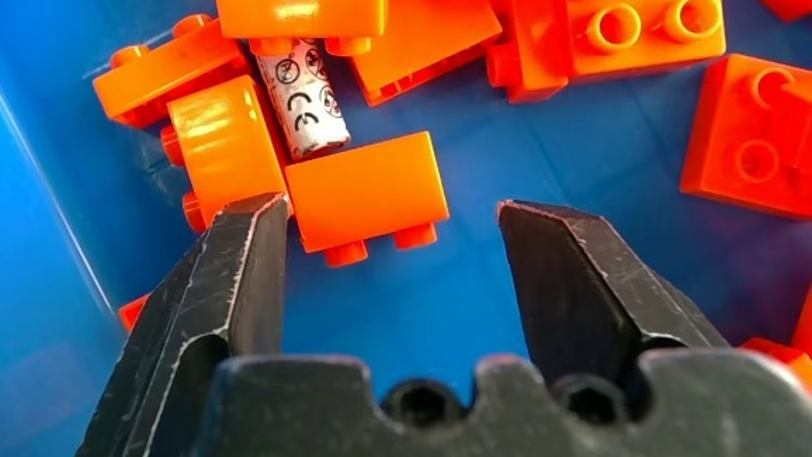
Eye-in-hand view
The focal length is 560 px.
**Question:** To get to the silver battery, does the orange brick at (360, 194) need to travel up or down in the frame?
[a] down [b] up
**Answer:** b

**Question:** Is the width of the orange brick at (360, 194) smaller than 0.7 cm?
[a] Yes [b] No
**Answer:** b

